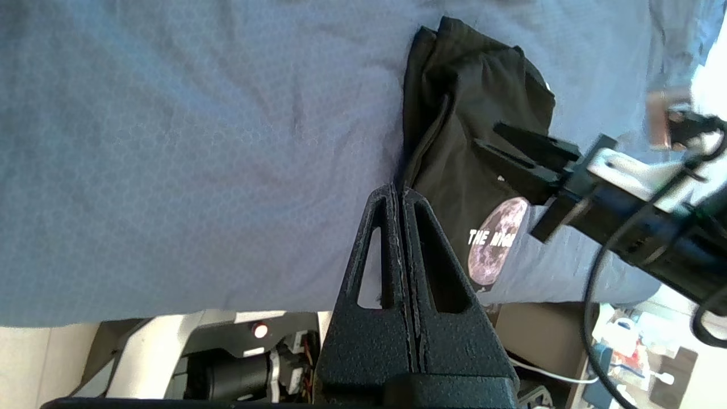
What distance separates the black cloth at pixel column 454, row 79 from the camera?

Around 0.344 meters.

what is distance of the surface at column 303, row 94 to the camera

Around 0.295 meters.

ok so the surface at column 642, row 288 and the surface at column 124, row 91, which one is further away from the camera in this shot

The surface at column 642, row 288.

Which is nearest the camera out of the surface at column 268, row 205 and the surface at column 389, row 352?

The surface at column 389, row 352.

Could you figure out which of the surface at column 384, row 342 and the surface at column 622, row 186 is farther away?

The surface at column 622, row 186.

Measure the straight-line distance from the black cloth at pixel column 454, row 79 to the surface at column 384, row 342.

Around 0.318 meters.

